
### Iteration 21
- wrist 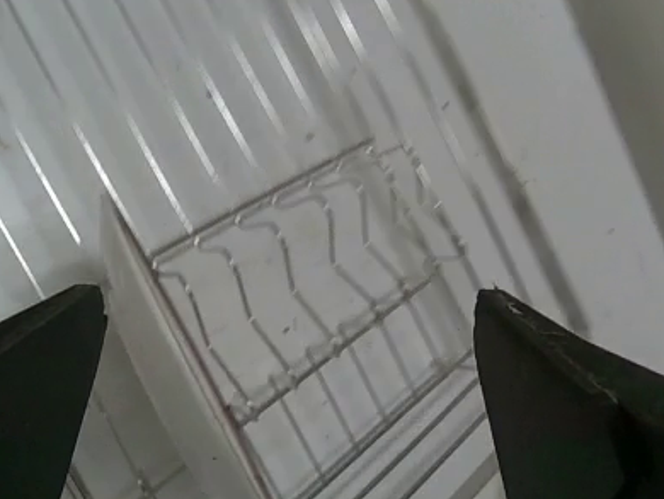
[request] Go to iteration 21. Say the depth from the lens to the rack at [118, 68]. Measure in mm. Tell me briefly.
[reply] Its depth is about 413 millimetres.
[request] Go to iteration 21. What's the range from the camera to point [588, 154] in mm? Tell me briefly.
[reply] Point [588, 154] sits about 696 millimetres away.

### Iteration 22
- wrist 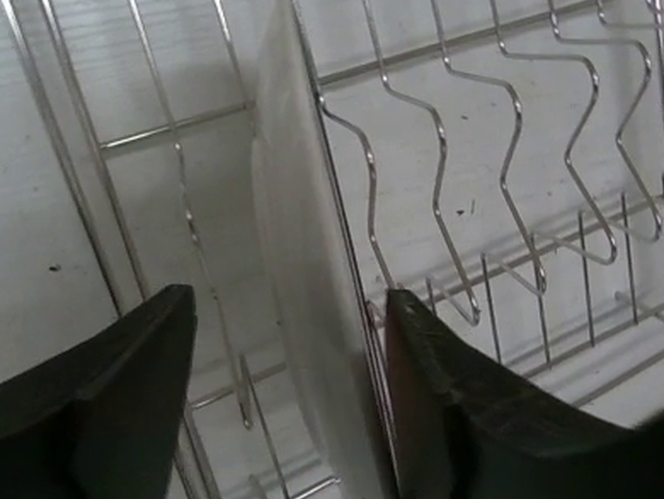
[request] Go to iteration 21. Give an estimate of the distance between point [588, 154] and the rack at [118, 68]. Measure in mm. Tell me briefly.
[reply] Just about 490 millimetres.
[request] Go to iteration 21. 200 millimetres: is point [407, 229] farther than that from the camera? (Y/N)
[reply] Y
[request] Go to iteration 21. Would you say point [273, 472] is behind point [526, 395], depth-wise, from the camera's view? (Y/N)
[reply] Y
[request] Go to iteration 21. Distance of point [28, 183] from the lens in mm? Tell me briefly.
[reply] Somewhere near 368 millimetres.
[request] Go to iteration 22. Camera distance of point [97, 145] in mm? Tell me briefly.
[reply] Estimated at 254 millimetres.
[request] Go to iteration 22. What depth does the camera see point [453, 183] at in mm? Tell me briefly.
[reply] About 328 millimetres from the camera.
